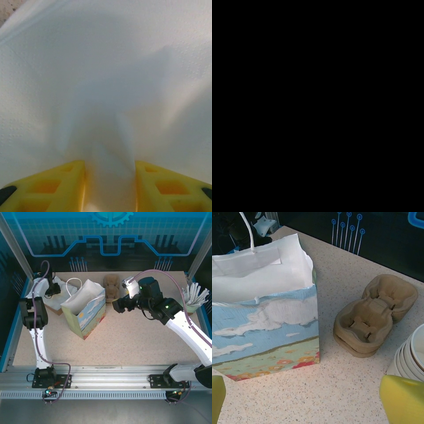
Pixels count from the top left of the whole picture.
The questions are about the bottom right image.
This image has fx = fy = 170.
Under 0.3 m from my fingertips to the gift bag at (245,331)?

Yes

